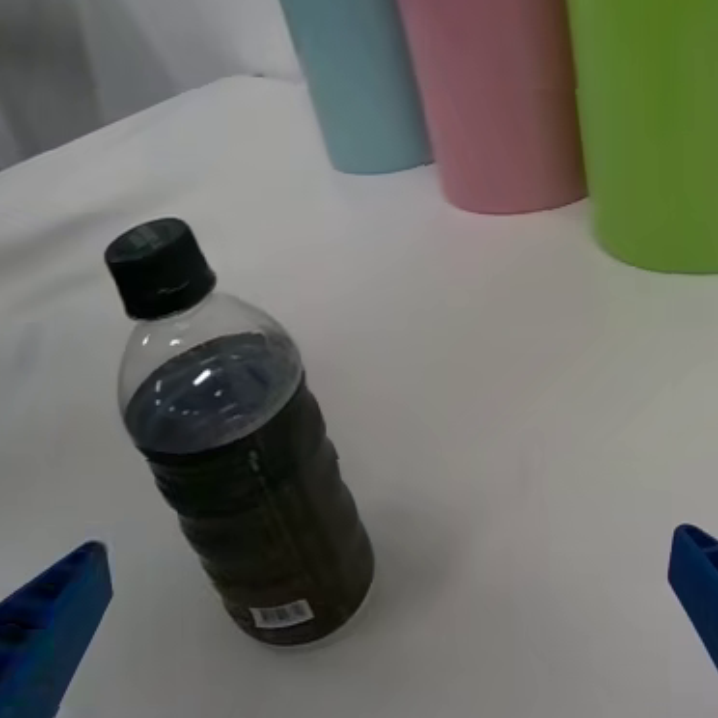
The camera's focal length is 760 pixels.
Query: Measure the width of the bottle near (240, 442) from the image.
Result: 6.2 cm
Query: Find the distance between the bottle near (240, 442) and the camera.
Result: 25.8 cm
